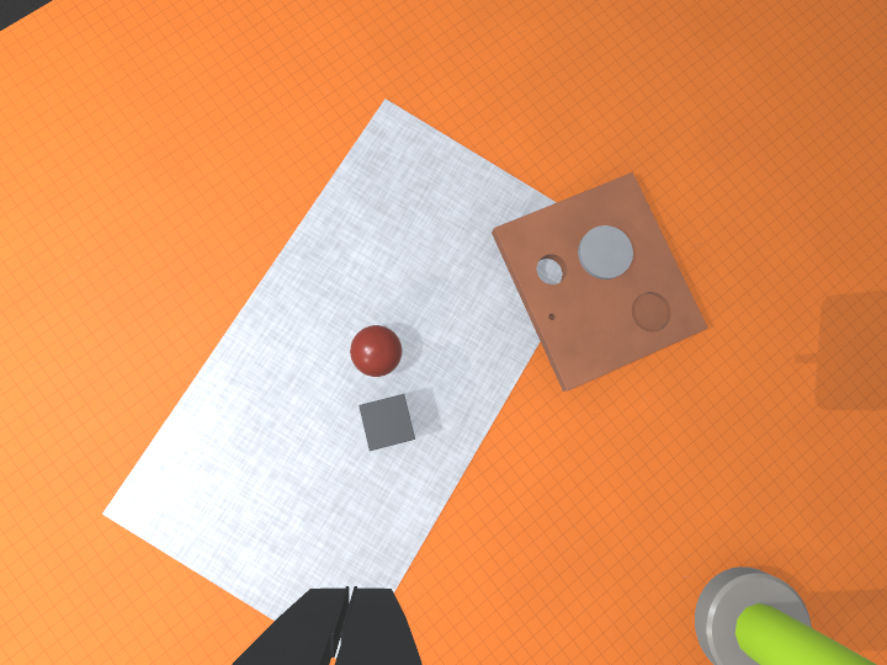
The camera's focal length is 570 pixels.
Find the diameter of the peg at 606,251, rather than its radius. 5cm.
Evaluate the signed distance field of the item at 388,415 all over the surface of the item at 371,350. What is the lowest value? 2cm.
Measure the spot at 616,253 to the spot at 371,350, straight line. 23cm.
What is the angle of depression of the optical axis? 81 deg.
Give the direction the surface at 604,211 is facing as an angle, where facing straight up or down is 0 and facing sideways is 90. 0 deg.
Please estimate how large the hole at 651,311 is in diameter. 4cm.
